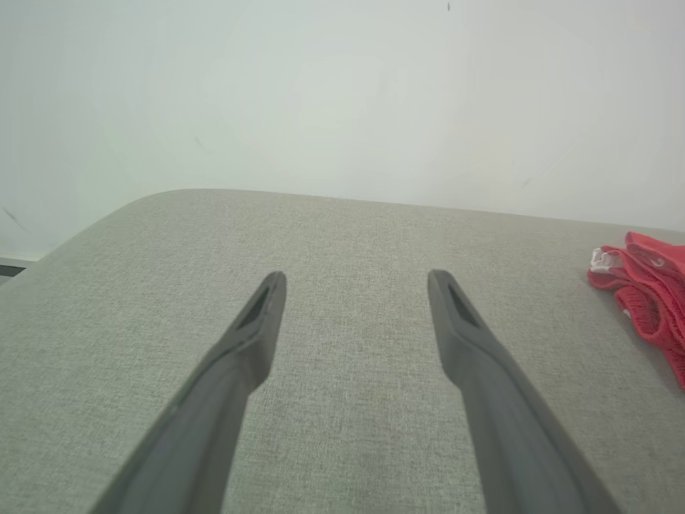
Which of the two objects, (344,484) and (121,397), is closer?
(344,484)

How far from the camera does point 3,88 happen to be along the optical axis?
0.62 meters

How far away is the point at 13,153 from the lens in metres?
0.69

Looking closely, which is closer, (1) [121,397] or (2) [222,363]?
(2) [222,363]

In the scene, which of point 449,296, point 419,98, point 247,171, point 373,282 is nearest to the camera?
point 449,296

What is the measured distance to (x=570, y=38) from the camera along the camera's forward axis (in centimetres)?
50.1

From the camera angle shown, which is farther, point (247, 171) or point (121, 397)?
point (247, 171)

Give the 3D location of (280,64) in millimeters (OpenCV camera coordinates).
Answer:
(-99, -308, 563)

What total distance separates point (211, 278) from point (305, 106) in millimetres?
400

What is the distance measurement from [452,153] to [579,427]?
497mm

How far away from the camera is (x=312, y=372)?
0.22 metres

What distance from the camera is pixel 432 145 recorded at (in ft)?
1.96

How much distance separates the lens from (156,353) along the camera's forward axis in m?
0.23

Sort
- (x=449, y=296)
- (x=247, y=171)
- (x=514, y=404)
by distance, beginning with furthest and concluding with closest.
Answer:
1. (x=247, y=171)
2. (x=449, y=296)
3. (x=514, y=404)

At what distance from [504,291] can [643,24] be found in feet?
1.70

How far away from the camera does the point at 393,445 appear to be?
18.4cm

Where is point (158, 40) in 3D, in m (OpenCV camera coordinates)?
(-0.296, -0.350, 0.564)

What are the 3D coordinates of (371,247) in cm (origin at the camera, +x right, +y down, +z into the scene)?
(2.9, -0.9, 34.5)

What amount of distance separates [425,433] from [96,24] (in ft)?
2.48

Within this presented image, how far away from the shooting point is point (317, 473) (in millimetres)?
173

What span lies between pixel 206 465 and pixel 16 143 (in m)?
0.91

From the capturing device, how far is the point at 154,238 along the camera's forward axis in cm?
36.2

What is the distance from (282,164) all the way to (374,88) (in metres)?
0.20
